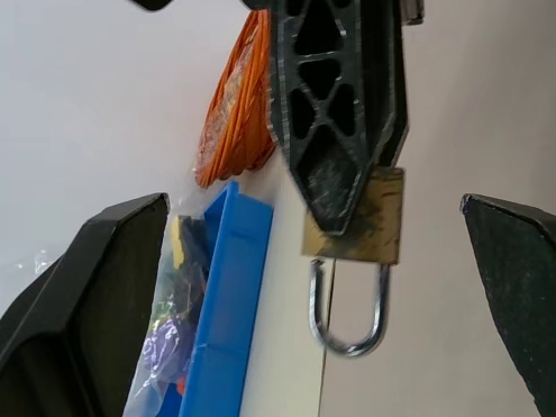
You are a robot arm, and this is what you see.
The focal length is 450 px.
Locate a brass padlock and estimate the distance from the camera (centimeters).
Answer: (357, 216), 10.0 centimeters
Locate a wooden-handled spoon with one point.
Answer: This photo doesn't show any wooden-handled spoon.
